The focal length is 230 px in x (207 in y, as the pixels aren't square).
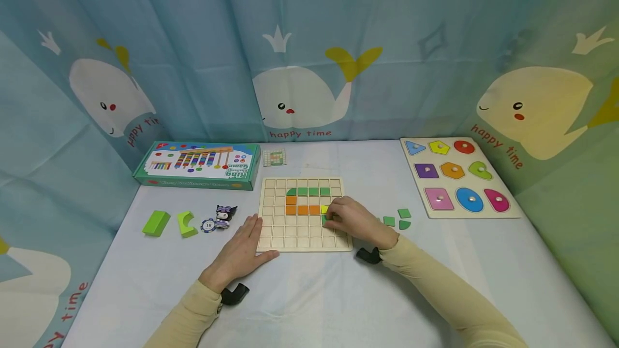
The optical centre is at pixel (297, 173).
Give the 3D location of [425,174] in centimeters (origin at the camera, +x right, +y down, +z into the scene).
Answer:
(35.6, 0.4, 64.1)

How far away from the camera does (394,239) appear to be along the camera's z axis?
0.435 m

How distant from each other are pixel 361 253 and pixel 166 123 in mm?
680

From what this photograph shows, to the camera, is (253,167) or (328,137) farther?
(328,137)

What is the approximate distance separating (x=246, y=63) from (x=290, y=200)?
14.41 inches

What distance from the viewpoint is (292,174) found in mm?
653

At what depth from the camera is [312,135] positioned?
2.323 feet

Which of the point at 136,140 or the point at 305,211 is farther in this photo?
the point at 136,140

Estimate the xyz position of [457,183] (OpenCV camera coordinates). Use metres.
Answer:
(0.431, 0.028, 0.621)

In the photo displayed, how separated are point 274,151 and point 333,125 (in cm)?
19.7

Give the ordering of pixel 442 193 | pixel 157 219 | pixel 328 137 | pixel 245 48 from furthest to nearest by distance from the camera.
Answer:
pixel 328 137 > pixel 442 193 > pixel 157 219 > pixel 245 48

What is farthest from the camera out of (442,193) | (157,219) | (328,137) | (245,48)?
(328,137)

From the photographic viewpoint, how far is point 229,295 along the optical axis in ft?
1.470

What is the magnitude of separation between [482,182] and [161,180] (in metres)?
0.867

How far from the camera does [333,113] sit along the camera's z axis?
24.39 inches

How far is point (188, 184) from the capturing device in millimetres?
615

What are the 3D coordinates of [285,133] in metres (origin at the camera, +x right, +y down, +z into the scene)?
(-0.037, -0.134, 0.693)

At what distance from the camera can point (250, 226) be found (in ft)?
1.743

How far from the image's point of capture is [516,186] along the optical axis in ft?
2.042

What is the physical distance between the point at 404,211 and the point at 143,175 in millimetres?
686

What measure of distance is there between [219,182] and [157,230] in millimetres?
185

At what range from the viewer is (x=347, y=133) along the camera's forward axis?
70.1 centimetres
